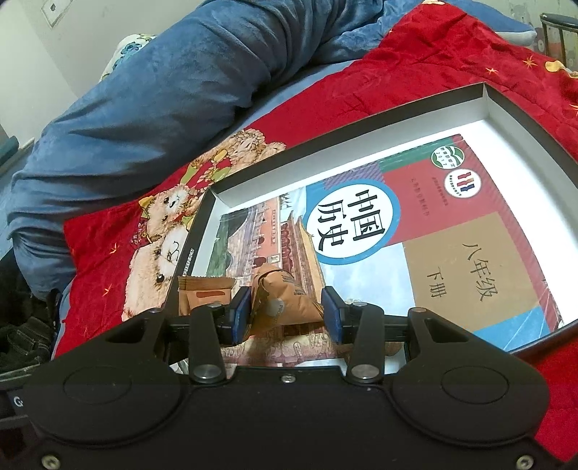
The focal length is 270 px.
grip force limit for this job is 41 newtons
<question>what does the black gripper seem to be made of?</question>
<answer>hard plastic</answer>
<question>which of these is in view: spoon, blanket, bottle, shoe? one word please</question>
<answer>blanket</answer>
<question>Along the viewing direction, how far away is the point at (279, 196)?</question>
<answer>26.9 cm.</answer>
<question>For this image, determine the depth of the brown packet at (289, 300).</question>
<answer>13.0 cm.</answer>
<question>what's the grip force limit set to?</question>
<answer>the grip force limit is 41 newtons.</answer>
<question>distance from camera to the point at (407, 49)?</question>
<answer>37.1 cm.</answer>
<question>What depth would a depth sensor at the camera report for the spot at (202, 213)?</question>
<answer>27.8 cm.</answer>
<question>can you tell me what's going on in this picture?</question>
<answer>a black gripper is holding a small shiny brown packet over a white tray with a colourful printed design, set on red patterned fabric with a crumpled blue blanket behind.</answer>
